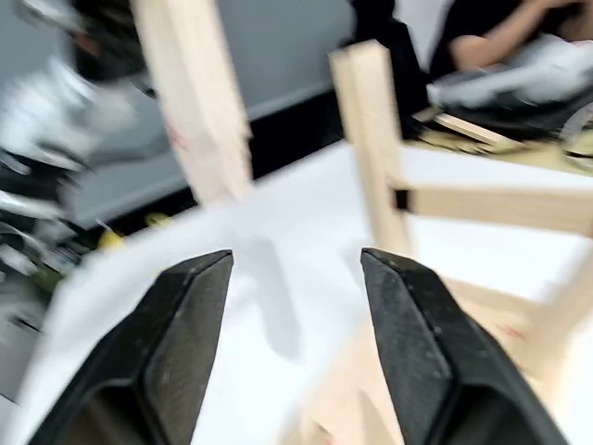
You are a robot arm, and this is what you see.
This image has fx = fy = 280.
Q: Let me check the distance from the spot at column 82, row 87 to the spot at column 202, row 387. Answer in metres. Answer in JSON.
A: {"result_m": 0.254}
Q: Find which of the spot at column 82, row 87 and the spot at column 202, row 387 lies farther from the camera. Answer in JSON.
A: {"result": "spot at column 82, row 87"}
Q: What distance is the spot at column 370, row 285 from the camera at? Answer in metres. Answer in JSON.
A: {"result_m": 0.098}
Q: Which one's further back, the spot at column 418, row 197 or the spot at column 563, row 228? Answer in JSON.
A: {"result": "spot at column 418, row 197"}
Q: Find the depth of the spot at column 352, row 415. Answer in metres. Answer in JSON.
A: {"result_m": 0.199}
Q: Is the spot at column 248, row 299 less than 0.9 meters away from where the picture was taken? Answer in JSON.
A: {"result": true}
